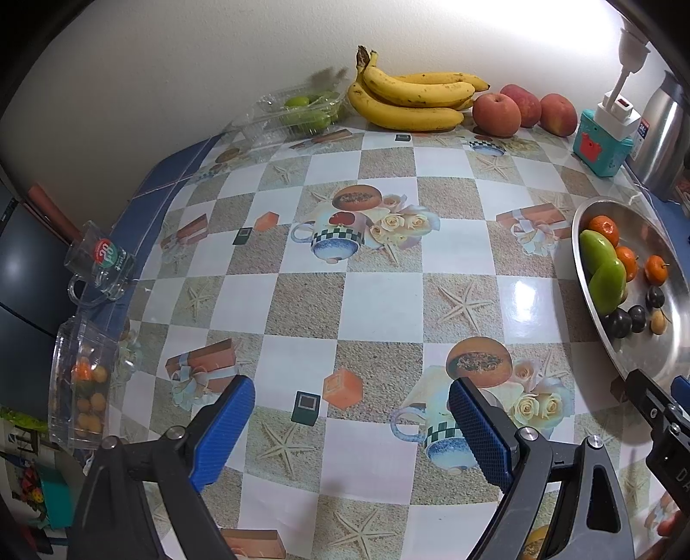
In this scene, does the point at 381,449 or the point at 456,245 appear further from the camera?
the point at 456,245

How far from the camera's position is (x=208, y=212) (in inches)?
12.47

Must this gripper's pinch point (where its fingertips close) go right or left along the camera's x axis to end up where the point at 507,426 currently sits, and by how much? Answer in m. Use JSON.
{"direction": "right", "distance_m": 0.053}

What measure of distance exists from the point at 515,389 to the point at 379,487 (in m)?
0.12

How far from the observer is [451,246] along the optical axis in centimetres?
22.5

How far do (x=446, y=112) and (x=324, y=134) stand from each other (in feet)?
0.61

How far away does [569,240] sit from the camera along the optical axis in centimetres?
20.1

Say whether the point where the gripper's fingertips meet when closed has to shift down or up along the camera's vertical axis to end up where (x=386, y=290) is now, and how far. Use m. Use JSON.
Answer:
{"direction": "up", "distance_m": 0.045}

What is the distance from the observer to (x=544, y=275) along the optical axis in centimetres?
19.4

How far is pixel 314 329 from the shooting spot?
0.22 metres

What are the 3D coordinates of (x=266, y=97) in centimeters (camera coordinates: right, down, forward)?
(-16.0, -39.5, 37.6)

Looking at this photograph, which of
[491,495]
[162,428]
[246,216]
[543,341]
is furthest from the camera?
[246,216]

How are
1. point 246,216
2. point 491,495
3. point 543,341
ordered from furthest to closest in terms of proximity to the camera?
point 246,216, point 543,341, point 491,495

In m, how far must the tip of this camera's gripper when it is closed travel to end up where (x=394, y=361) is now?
0.07

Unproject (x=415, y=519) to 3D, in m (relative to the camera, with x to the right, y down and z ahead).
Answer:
(0.047, 0.154, 0.138)

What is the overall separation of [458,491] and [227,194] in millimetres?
420

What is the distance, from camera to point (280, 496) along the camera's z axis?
0.16m

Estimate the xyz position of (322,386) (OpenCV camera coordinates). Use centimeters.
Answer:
(-2.0, 6.3, 19.5)

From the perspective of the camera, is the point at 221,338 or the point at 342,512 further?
the point at 221,338

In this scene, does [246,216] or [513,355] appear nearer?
[513,355]

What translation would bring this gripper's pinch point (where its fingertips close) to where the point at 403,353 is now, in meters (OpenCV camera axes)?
(0.040, 0.003, 0.064)

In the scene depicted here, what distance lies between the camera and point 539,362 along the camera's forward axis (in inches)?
6.57

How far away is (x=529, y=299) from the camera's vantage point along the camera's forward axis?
7.47 inches

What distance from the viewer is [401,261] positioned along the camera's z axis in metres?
0.23

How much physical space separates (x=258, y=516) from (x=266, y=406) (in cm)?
10.0

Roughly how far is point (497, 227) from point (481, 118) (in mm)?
195

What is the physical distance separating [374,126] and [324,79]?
0.17 m
